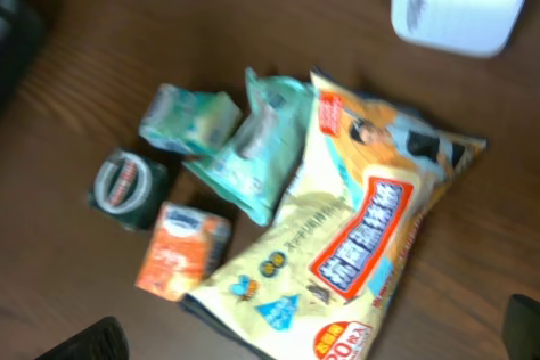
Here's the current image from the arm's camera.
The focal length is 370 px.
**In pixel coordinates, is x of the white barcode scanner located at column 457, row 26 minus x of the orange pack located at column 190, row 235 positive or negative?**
Positive

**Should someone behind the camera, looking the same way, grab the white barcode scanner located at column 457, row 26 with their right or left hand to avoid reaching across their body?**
Right

